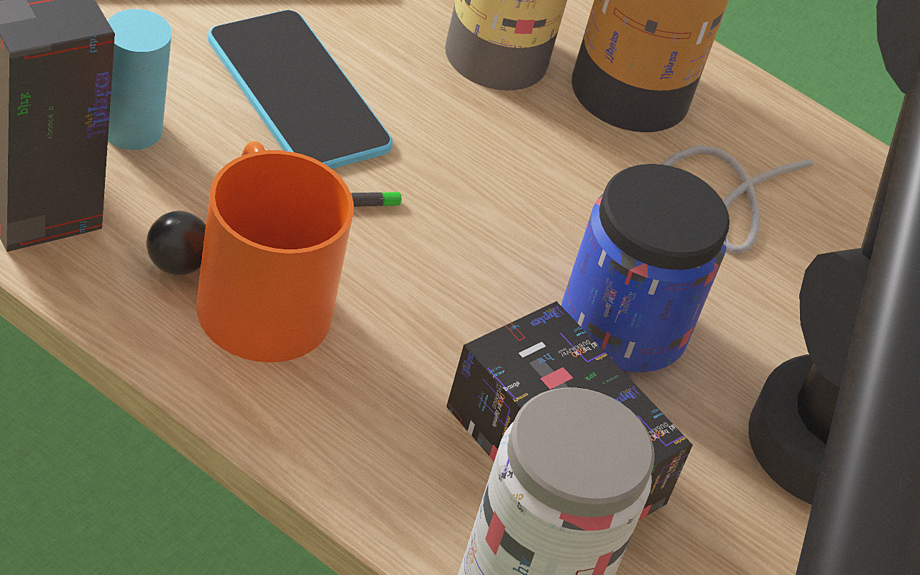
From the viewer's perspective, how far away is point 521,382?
1.094m

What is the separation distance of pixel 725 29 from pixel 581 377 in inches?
65.79

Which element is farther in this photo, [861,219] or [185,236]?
[861,219]

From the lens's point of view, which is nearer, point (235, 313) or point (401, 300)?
point (235, 313)

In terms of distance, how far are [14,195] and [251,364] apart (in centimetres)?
17.3

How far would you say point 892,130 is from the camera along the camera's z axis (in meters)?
2.612

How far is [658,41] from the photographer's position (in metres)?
1.291

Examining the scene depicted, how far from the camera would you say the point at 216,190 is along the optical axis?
1.109m

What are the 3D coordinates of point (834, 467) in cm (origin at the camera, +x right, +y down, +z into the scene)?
(16.9, 8.1, 86.3)

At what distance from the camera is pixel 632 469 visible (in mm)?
951

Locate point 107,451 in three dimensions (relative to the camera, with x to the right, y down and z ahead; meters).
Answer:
(-0.371, 0.173, 2.012)

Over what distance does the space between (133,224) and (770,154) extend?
1.501 ft

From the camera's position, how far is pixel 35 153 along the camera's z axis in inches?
44.02

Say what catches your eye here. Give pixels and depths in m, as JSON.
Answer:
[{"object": "jar", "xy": [647, 264], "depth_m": 1.127}, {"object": "mug", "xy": [266, 282], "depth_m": 1.095}]

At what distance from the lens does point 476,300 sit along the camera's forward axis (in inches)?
47.77

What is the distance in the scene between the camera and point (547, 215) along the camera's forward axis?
4.191 feet

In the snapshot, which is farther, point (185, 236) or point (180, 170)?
point (180, 170)

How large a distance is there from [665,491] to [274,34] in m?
0.447
